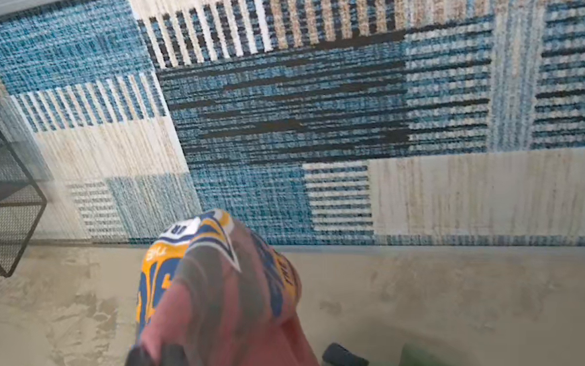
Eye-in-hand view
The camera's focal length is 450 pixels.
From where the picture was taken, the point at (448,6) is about 17.2 inches away.
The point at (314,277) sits 23.0 inches from the camera.
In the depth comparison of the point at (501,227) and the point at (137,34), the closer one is the point at (137,34).
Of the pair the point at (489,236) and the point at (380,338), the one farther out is the point at (489,236).
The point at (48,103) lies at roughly 20.4 inches from the camera.
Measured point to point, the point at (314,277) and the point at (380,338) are 3.6 inches apart.
